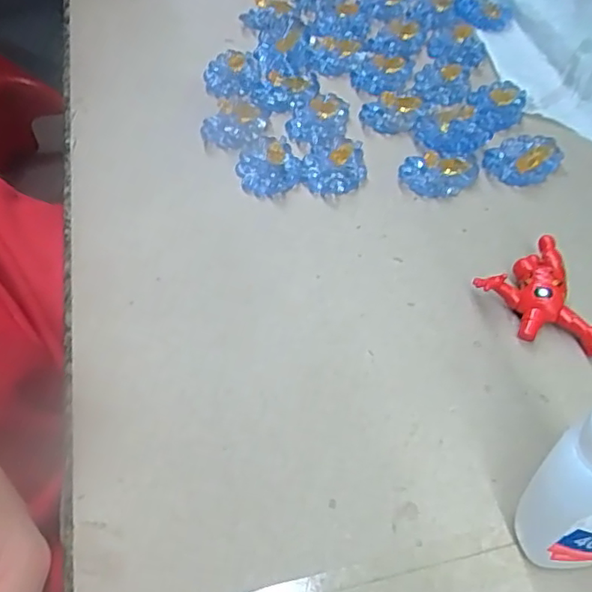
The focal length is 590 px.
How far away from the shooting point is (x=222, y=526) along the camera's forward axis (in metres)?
0.20

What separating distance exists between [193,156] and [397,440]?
0.18m

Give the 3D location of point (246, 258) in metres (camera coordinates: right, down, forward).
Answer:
(-0.022, -0.017, 0.262)

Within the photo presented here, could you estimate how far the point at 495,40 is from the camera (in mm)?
354

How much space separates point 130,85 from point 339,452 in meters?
0.25

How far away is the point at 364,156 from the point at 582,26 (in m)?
0.15

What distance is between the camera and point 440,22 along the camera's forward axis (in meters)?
0.36

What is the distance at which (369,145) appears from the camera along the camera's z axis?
0.30 m

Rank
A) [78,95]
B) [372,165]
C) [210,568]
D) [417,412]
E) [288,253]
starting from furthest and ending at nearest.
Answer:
[78,95]
[372,165]
[288,253]
[417,412]
[210,568]

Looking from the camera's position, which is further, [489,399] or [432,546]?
[489,399]

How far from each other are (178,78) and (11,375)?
0.624ft

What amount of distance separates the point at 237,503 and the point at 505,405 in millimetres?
103

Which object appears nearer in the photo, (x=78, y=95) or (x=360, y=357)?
(x=360, y=357)

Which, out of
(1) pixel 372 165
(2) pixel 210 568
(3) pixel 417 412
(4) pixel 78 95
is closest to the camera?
(2) pixel 210 568

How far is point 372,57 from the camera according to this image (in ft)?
1.08

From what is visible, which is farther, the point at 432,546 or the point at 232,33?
the point at 232,33

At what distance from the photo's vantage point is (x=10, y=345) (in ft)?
0.98

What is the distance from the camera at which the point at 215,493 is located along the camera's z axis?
0.661 feet

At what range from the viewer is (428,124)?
11.87 inches

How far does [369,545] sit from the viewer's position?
0.622 feet

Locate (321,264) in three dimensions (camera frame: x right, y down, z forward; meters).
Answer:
(0.011, -0.014, 0.256)

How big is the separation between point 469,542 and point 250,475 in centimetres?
7.5

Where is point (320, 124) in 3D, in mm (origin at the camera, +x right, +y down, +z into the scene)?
(13, -89, 306)
